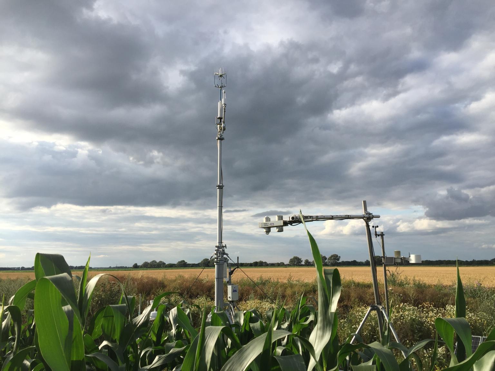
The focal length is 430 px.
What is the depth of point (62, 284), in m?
2.282
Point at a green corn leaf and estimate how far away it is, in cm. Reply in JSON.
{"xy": [460, 314], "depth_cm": 261.6}
